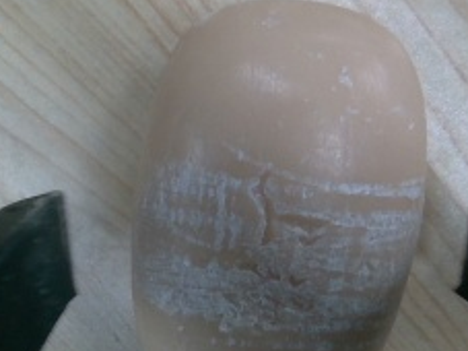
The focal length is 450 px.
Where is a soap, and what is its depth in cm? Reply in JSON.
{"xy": [281, 193], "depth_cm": 7.3}
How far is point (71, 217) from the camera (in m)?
0.110
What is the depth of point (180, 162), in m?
0.074
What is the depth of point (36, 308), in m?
0.075
